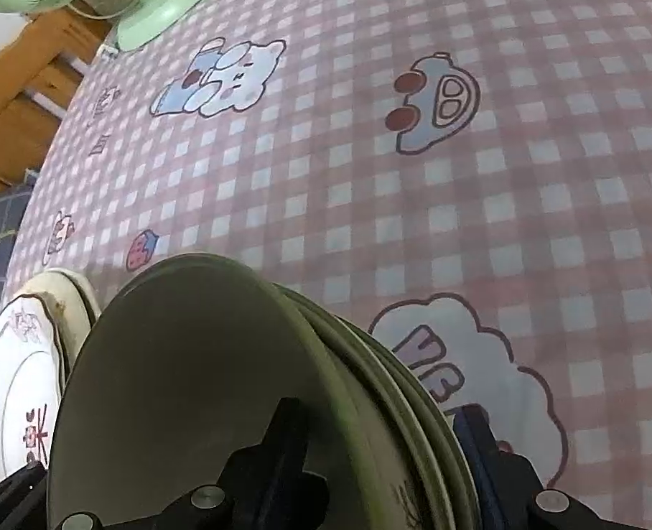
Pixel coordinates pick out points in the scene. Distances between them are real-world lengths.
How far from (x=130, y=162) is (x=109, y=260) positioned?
0.086m

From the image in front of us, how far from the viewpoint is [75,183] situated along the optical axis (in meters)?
0.368

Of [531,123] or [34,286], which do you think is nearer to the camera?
[531,123]

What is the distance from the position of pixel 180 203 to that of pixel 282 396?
184 mm

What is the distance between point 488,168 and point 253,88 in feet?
0.567

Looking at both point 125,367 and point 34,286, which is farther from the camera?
point 34,286

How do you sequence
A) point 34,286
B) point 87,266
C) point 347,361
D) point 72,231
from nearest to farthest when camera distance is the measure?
point 347,361, point 34,286, point 87,266, point 72,231

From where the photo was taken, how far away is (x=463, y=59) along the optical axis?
207 mm

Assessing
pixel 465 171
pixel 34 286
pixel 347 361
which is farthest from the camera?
pixel 34 286

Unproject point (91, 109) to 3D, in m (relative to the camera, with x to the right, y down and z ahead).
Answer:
(-0.264, -0.176, 0.424)

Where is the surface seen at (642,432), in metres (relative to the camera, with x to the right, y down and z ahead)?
(0.106, 0.055, 0.113)

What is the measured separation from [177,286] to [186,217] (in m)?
0.164

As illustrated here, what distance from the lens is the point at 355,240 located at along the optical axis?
0.195 meters

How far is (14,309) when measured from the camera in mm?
246

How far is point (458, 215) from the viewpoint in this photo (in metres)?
0.176

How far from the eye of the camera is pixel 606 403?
4.87 inches

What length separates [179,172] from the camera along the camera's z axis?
0.280m

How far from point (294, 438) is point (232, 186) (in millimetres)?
179

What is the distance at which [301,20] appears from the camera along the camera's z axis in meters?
0.287

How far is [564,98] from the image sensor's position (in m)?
0.173

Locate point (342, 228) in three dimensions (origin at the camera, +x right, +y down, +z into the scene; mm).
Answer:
(8, -17, 201)

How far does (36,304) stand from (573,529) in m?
0.279

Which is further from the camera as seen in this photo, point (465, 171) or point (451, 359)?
point (465, 171)
